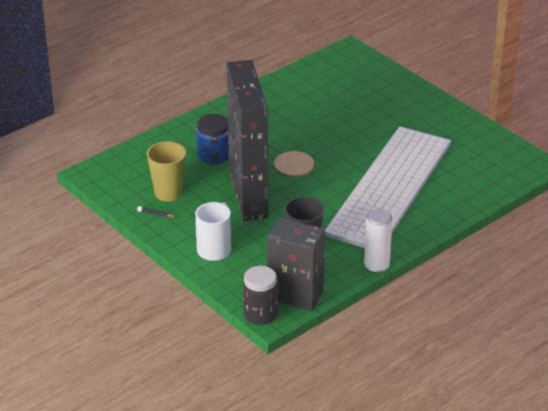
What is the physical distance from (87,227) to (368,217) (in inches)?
65.96

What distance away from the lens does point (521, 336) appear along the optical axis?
4338 mm

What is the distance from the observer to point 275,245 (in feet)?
10.247

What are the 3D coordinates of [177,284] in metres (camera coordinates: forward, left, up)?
(4.512, 0.277, -0.228)

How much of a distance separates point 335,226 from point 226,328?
3.476 feet

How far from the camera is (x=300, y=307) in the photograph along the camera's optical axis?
10.497 feet

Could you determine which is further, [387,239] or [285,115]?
[285,115]

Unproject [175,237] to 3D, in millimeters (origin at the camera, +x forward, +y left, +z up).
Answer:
(3383, 214, -69)

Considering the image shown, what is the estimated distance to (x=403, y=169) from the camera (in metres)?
3.546

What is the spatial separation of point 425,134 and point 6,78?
5.891ft

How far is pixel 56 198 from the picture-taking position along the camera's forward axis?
483.0 cm

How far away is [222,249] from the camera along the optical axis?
3311 mm

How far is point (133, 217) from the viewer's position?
3.436 metres

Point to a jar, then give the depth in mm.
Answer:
(260, 295), 3107 mm

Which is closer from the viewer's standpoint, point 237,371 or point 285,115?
point 285,115

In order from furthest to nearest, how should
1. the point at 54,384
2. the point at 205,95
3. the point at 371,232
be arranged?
the point at 205,95 → the point at 54,384 → the point at 371,232

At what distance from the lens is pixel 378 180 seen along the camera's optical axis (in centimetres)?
351.4

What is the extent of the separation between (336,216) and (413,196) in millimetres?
185
